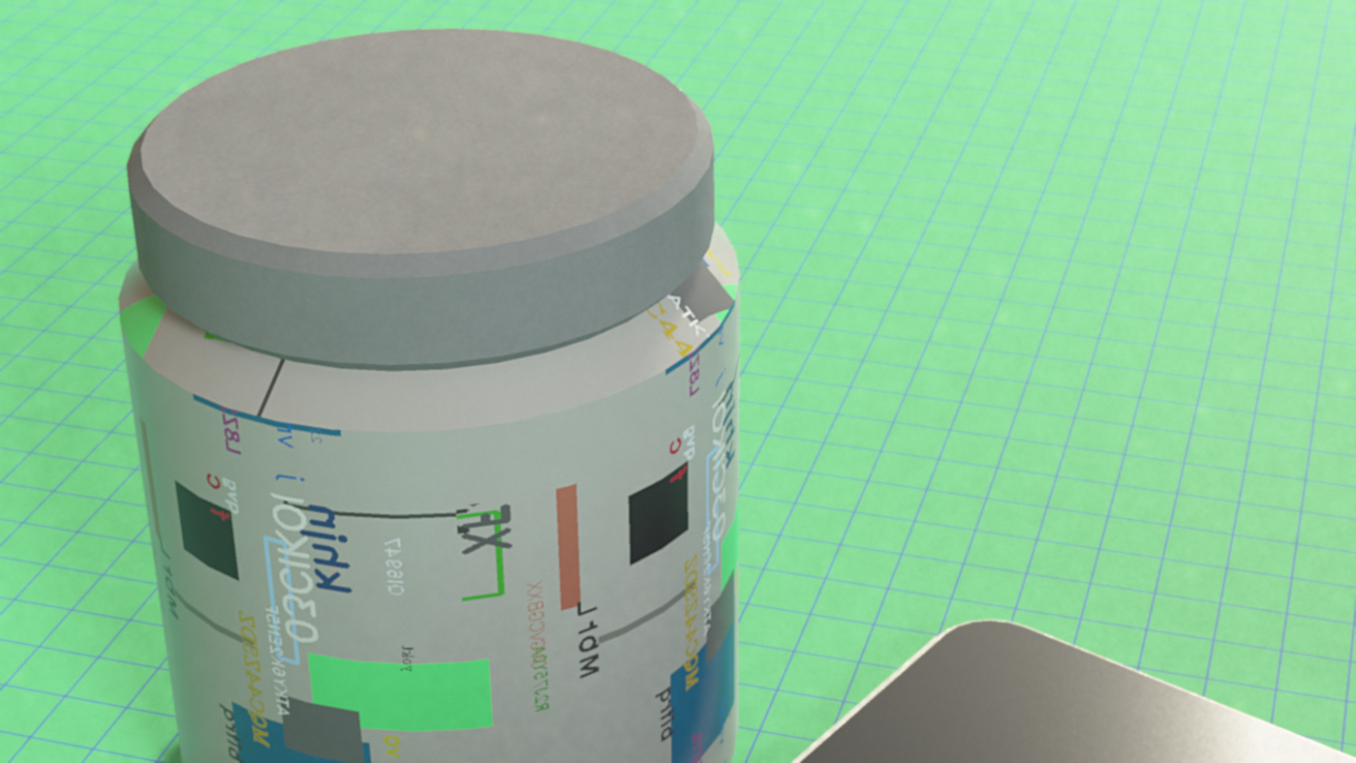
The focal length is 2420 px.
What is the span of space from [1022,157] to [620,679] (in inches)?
9.93

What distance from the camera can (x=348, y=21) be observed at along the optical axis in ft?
1.964

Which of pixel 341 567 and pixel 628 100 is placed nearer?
pixel 341 567

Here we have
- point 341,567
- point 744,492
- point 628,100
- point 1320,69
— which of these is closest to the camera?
point 341,567

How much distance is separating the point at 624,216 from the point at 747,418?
0.154 meters

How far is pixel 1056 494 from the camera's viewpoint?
0.406 meters

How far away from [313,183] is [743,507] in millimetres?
137

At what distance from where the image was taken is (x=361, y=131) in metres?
0.299

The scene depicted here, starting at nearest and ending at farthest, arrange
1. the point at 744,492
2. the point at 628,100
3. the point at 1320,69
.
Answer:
the point at 628,100, the point at 744,492, the point at 1320,69

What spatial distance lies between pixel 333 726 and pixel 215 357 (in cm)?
4.9

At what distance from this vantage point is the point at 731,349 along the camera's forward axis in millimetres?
304

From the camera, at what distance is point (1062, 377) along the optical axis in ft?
1.446

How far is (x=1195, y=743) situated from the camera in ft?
1.099

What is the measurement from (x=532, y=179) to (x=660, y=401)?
0.030 metres

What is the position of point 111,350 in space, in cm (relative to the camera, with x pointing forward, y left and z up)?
(45.3, 10.6, 0.6)

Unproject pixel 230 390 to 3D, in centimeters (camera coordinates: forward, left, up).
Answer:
(28.1, 5.2, -0.1)

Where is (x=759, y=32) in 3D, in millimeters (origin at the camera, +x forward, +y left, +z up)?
(590, -20, 85)

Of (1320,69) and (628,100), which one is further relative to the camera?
(1320,69)

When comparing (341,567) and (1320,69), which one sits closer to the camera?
(341,567)

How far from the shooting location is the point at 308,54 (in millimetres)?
321

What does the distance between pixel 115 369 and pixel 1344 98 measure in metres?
0.282

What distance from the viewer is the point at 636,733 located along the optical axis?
12.13 inches

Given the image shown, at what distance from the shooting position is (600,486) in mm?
287
